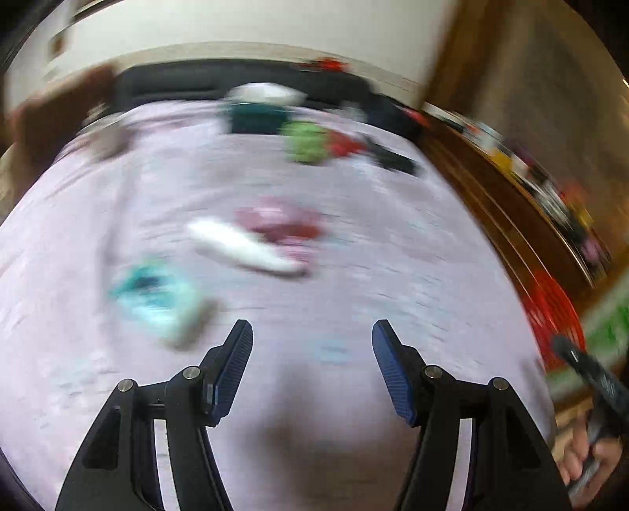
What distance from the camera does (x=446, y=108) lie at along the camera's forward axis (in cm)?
101.4

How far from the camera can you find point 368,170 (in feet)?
1.36

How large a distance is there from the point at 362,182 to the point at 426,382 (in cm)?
36.1

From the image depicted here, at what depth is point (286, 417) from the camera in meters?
0.14

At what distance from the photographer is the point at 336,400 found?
15.6cm

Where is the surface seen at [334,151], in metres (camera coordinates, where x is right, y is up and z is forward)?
(0.041, 0.210, 0.429)

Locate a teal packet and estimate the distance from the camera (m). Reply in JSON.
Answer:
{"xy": [157, 299], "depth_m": 0.150}

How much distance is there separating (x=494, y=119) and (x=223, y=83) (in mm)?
1525

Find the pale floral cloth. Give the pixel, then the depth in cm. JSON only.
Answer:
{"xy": [354, 275], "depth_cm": 24.3}

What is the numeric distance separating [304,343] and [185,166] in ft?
0.99

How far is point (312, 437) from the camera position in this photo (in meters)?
0.13

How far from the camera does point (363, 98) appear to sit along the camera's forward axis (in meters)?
1.22

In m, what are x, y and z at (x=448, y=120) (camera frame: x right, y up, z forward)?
(0.656, 0.687, 0.893)

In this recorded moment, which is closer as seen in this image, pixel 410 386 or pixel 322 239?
pixel 410 386

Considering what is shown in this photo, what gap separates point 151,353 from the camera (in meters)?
0.14

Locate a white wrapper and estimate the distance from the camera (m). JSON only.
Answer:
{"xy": [244, 246], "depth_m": 0.197}

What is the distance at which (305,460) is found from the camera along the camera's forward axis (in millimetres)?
121

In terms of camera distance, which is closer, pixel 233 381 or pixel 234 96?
pixel 233 381

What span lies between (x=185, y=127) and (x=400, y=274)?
48.3cm

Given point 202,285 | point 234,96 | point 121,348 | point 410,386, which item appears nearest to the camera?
point 410,386
